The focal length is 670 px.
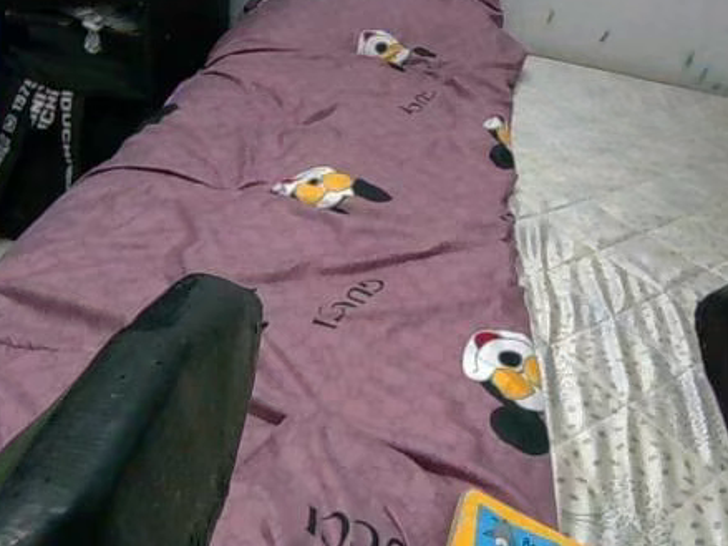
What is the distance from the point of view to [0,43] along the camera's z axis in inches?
46.40

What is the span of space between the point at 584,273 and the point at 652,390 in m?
0.178

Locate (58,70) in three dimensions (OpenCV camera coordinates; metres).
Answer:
(-0.495, -0.331, 1.150)

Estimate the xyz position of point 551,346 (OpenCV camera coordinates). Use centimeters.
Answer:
(18.0, 7.0, 63.5)

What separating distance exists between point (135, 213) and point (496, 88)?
2.082ft

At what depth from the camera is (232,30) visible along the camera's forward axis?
45.04 inches

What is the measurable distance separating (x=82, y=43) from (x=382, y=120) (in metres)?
0.580

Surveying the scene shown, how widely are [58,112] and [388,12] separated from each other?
1.890 ft

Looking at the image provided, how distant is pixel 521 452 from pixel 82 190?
53.7cm

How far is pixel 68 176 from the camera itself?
1.185 metres

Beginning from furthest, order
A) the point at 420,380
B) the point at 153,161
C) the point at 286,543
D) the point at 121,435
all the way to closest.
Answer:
1. the point at 153,161
2. the point at 420,380
3. the point at 286,543
4. the point at 121,435

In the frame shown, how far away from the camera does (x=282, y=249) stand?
66.6cm

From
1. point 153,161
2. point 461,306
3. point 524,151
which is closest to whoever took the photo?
point 461,306

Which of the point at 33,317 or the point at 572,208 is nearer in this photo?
the point at 33,317

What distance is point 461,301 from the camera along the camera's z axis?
0.634 metres

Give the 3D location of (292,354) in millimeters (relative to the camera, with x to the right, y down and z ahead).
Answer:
(-56, 65, 556)

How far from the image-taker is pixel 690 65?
1.330m

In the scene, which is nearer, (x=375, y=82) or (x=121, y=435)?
(x=121, y=435)

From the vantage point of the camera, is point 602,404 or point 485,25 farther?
point 485,25

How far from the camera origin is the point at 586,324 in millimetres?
666

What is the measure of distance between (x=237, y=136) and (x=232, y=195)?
0.460 feet

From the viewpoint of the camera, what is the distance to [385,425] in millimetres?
498

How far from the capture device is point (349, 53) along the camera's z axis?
1.107 meters
